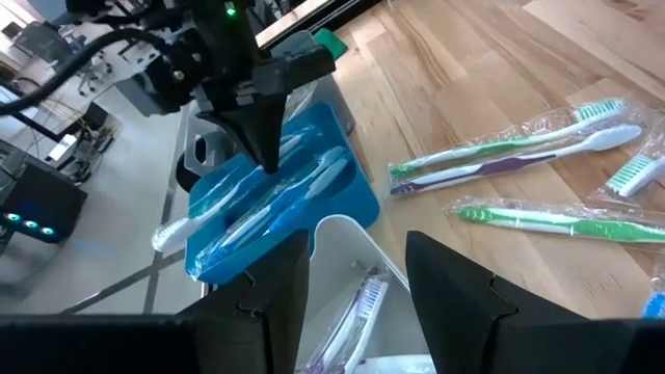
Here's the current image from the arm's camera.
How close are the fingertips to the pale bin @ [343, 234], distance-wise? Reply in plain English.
That's about 0.136 m.

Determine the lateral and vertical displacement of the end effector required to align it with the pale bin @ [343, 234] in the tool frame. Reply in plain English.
It's 0.004 m left and 0.058 m down.

